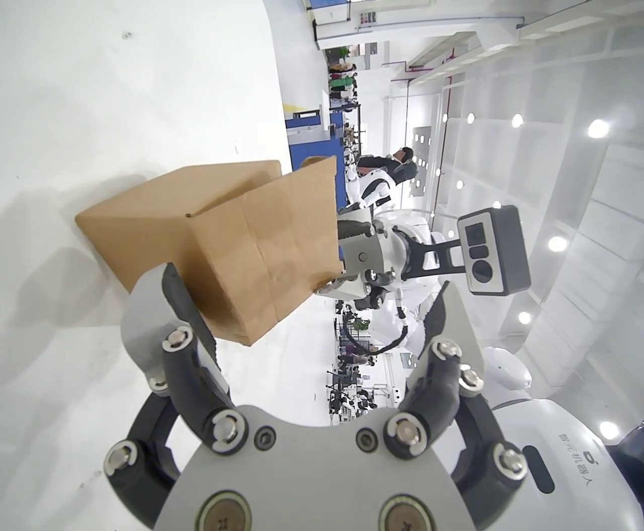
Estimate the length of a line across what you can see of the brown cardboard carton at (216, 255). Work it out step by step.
Real span ≈ 13.5 cm
Opposite edges: (106, 262), (337, 248)
Apparent span = √((337 − 106)² + (262 − 248)²) = 231 px
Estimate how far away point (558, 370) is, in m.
4.332
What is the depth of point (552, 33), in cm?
351.1
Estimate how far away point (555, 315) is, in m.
4.408
